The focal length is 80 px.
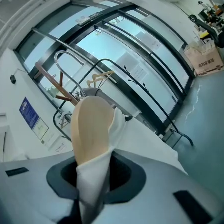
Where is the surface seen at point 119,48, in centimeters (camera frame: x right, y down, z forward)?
(18.7, -113.8, 112.8)

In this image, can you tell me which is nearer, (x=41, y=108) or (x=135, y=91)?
(x=41, y=108)

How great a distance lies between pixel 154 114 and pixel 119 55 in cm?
115.8

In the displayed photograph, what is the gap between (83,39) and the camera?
1.041 meters

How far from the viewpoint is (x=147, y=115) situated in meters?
1.241

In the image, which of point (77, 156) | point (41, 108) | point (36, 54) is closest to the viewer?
point (77, 156)

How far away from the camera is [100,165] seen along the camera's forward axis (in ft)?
0.258

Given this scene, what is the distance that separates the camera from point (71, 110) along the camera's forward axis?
1100mm

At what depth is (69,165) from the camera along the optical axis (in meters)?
0.057

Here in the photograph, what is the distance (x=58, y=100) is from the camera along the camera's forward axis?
107.9 centimetres

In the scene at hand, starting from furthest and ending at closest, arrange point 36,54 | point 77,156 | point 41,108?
point 36,54 > point 41,108 > point 77,156

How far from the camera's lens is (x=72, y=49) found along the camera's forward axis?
3.088ft

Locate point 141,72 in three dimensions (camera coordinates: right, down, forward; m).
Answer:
(0.524, -0.658, 1.197)

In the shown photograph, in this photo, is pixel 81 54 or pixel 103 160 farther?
pixel 81 54

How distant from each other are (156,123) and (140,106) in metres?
0.423

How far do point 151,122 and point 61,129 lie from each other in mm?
1369

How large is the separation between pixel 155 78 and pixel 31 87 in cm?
211.9

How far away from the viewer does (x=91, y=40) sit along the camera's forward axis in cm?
105.9

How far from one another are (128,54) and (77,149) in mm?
1539

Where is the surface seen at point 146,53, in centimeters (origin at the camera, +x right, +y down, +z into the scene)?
(66.2, -104.9, 114.4)

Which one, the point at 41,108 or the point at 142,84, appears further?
the point at 142,84

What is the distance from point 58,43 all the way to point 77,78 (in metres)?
0.871

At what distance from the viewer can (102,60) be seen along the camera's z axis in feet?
2.443
